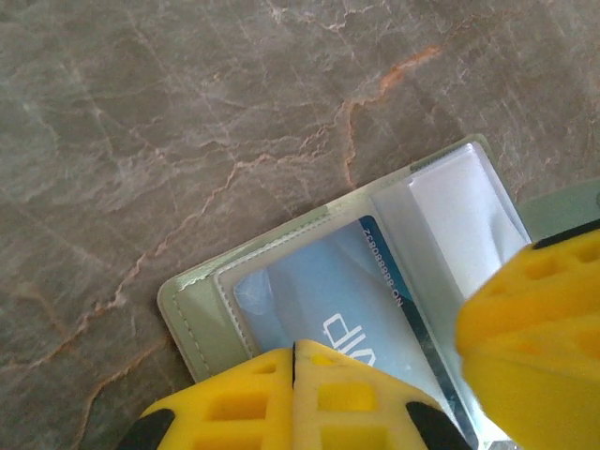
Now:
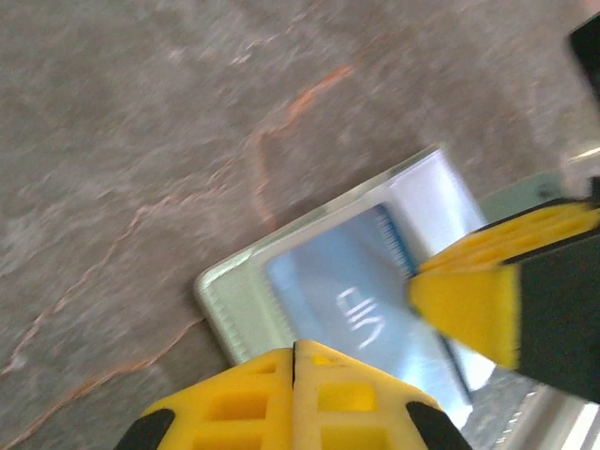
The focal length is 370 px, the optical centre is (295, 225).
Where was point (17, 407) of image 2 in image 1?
[118, 343]
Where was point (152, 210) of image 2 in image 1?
[248, 166]
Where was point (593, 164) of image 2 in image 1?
out of view
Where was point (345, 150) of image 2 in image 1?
[431, 132]
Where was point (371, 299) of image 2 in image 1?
moved
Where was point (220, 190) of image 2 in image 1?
[312, 156]
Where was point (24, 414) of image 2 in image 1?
[124, 352]
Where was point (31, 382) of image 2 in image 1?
[131, 322]
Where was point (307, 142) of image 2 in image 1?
[395, 119]
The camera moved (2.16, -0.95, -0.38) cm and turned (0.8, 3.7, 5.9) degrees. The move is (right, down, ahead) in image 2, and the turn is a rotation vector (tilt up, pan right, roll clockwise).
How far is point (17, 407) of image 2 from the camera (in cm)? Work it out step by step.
Same point in image 1: (118, 343)
Lens distortion: small
With the camera's turn undone = (118, 343) rotated by (-0.8, -3.7, -5.9) degrees = (101, 372)
Parallax in x = 101 − 17 = 84 px
Pixels from centre = 101 − 295 = -194 px
Depth = (focal length × move right − pixels from centre × move ahead) / parallax = (370 × 2.16 − (-194) × (-0.38)) / 84 = (799.2 − 73.72) / 84 = 725.48 / 84 = 8.6 cm
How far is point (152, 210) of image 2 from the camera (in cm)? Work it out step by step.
Same point in image 1: (248, 166)
Lens distortion: small
With the camera's turn undone = (248, 166) rotated by (-0.8, -3.7, -5.9) degrees = (218, 177)
Parallax in x = 218 − 152 = 66 px
Pixels from centre = 218 − 295 = -77 px
Depth = (focal length × move right − pixels from centre × move ahead) / parallax = (370 × 2.16 − (-77) × (-0.38)) / 66 = (799.2 − 29.26) / 66 = 769.94 / 66 = 11.7 cm
